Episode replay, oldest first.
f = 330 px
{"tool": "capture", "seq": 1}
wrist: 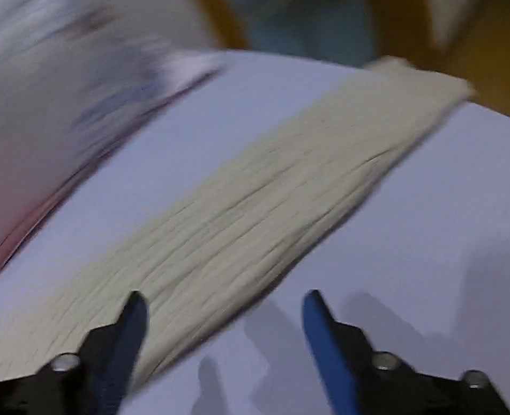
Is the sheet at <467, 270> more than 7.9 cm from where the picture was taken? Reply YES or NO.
YES.
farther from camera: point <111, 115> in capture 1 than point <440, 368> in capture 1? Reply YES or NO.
YES.
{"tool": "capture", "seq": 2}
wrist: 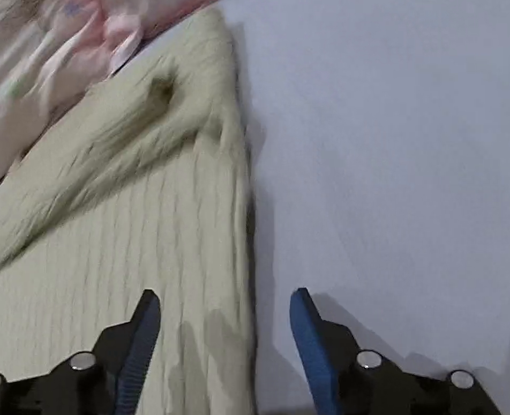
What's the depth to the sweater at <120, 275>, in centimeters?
18.0 cm.
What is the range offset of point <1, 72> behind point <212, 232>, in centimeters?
14.0 cm.
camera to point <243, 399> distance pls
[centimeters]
11.6 cm.
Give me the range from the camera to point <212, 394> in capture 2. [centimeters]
12.5 cm.
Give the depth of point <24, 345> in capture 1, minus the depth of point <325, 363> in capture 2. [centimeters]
12.6 cm.
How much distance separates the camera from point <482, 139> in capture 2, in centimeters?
12.4 cm.
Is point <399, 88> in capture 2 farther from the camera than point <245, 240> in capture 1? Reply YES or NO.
NO.
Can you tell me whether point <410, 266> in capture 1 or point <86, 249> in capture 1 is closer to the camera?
Point <410, 266> in capture 1.
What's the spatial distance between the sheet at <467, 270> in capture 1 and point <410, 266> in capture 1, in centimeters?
3.2 cm.
